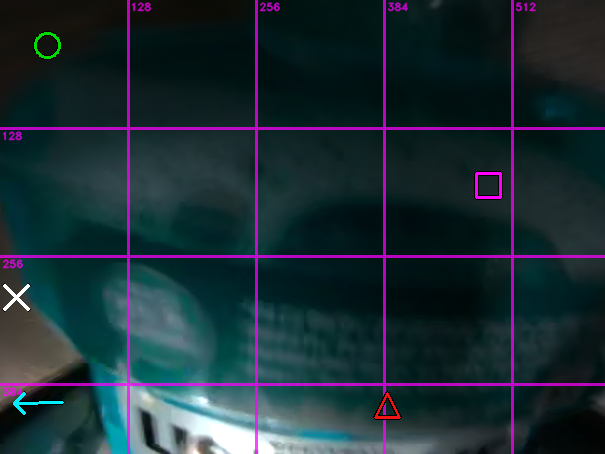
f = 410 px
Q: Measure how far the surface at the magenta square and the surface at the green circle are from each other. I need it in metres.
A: ~0.07 meters
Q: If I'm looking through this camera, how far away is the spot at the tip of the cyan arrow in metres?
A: ~0.07 meters
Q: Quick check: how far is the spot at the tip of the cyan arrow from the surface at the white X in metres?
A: ~0.03 meters
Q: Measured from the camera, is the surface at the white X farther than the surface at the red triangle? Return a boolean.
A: true
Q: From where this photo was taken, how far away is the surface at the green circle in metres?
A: ~0.06 meters
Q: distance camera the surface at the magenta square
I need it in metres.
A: ~0.06 meters
